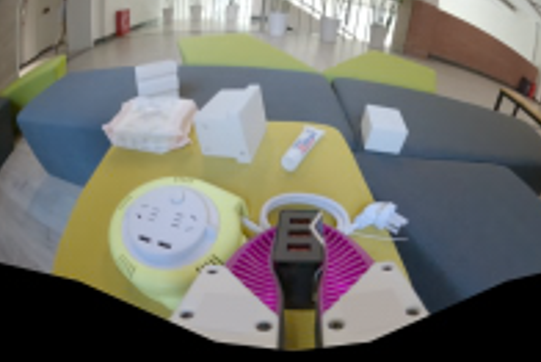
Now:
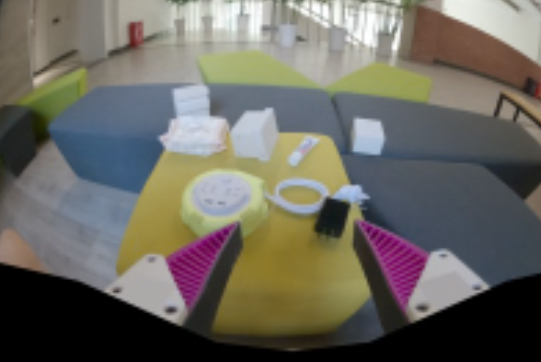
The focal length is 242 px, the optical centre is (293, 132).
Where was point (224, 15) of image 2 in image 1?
[214, 4]
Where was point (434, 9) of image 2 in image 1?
[430, 3]
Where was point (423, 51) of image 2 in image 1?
[418, 45]
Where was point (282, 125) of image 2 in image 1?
[271, 112]
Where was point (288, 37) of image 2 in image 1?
[278, 25]
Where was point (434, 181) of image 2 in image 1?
[467, 187]
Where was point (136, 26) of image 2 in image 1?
[123, 14]
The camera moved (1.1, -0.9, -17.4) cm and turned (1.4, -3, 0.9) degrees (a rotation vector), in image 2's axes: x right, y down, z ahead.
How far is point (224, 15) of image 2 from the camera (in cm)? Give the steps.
In image 1: (214, 4)
Lens distortion: too large to triangulate
Depth ≈ 546.6 cm
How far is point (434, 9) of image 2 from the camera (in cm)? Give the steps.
In image 1: (430, 3)
Lens distortion: too large to triangulate
Depth ≈ 361.1 cm
